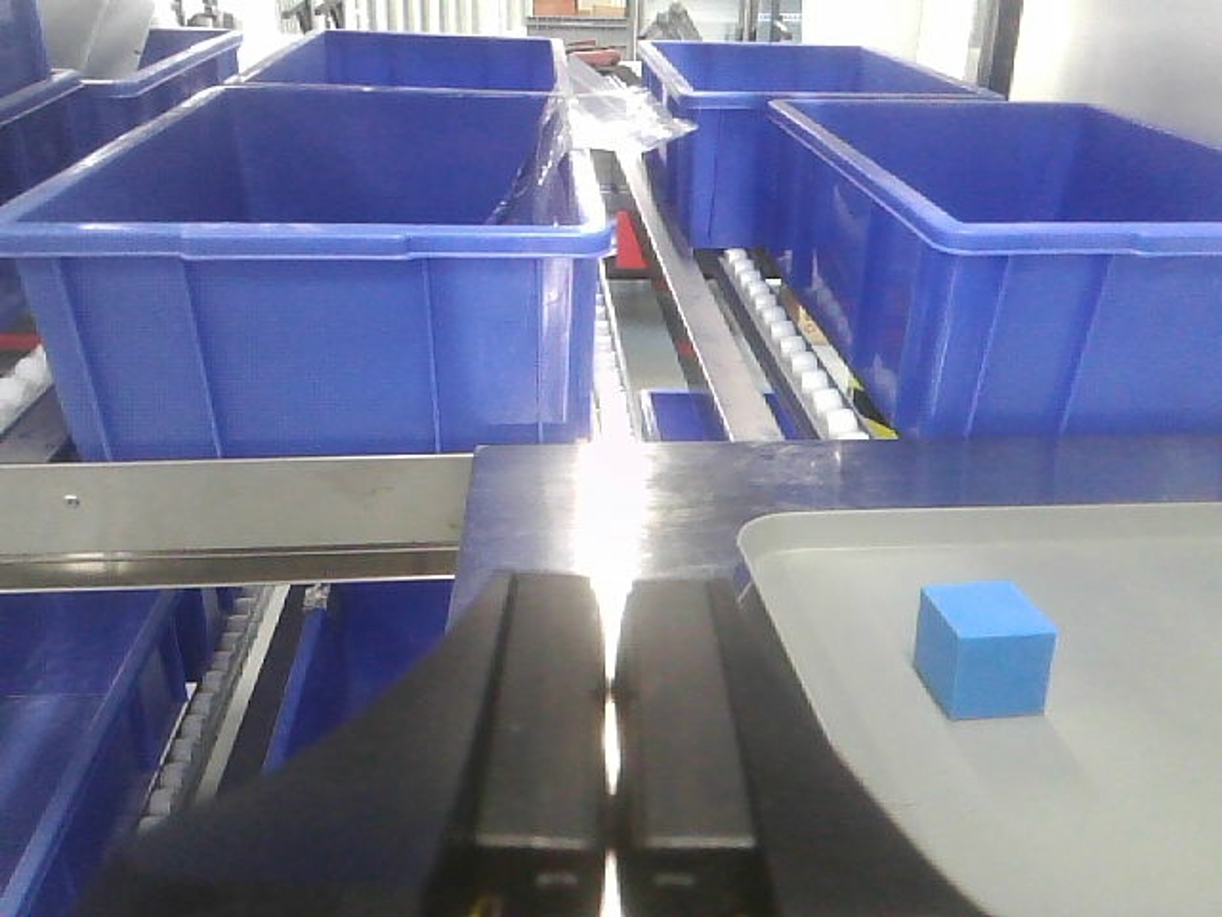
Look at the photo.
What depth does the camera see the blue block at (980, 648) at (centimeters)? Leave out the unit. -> 31.9
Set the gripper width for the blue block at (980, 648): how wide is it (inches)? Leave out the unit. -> 1.8
